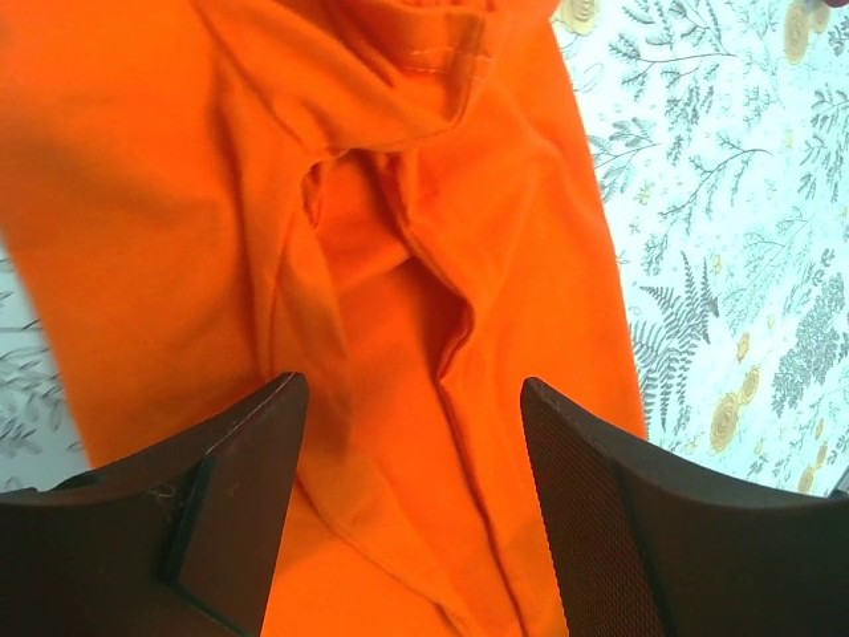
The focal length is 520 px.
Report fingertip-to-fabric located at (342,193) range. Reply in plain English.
Around 6.6 cm, I'd say.
